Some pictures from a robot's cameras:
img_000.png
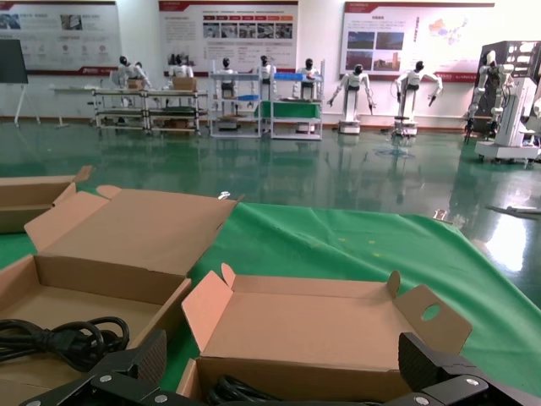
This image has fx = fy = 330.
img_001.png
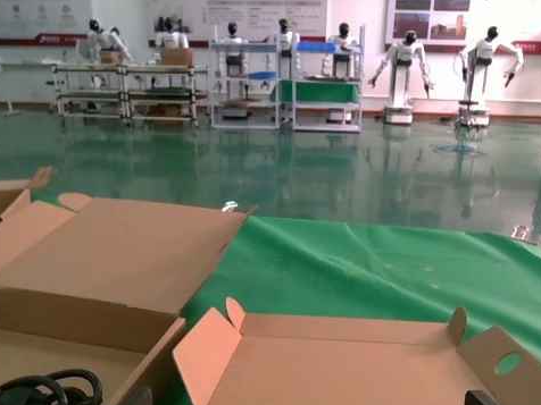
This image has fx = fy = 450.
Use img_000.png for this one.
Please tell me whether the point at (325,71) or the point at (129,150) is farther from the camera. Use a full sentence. Checking the point at (325,71) against the point at (129,150), the farther from the camera turns out to be the point at (325,71).
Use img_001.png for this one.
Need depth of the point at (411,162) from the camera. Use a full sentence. The depth of the point at (411,162) is 14.4 feet.
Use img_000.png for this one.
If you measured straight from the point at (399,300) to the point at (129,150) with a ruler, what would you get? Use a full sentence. The direct distance between the point at (399,300) and the point at (129,150) works out to 16.8 feet.
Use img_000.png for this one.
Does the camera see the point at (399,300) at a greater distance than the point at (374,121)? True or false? false
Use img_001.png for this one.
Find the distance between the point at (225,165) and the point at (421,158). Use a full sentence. distance from the point at (225,165) to the point at (421,158) is roughly 6.5 feet
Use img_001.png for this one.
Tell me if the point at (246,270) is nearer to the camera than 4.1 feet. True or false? true
